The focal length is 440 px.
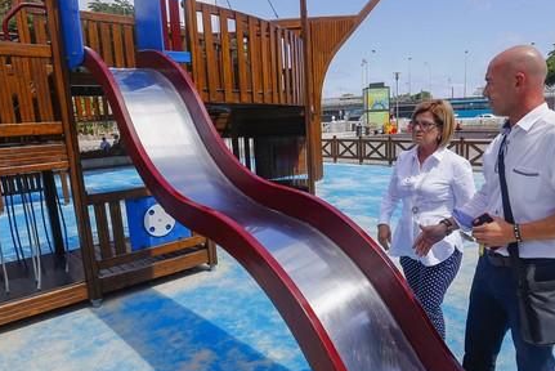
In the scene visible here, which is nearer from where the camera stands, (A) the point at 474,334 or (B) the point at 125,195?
(A) the point at 474,334

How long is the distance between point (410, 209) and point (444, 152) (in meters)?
0.44

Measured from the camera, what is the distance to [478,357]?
2.26 metres

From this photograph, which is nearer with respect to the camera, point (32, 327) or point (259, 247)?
point (259, 247)

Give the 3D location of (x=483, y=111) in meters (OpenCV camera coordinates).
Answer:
(34.84, -12.46, 72.19)

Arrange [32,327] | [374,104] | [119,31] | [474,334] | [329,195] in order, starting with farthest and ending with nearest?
[374,104] > [329,195] > [119,31] > [32,327] > [474,334]

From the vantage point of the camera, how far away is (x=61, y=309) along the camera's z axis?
4.73 meters

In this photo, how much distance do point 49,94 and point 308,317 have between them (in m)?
3.68

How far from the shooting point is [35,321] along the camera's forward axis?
4502mm

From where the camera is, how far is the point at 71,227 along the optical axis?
28.7 ft

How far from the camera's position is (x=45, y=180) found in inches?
235

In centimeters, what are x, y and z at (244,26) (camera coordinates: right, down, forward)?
(-42, -207, 587)

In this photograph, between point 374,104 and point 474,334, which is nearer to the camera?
point 474,334

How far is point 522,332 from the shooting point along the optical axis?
1771 mm

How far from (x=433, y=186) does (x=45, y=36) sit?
5125mm

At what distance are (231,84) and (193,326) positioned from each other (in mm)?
3068

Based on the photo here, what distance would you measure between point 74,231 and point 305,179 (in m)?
6.36

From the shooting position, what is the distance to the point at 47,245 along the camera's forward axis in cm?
721

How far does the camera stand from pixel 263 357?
11.5 feet

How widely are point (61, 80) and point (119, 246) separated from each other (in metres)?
1.91

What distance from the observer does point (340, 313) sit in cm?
250

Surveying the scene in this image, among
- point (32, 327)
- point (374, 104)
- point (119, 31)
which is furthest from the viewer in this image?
point (374, 104)

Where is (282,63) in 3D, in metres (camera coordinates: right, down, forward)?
(0.09, -1.85, 6.78)
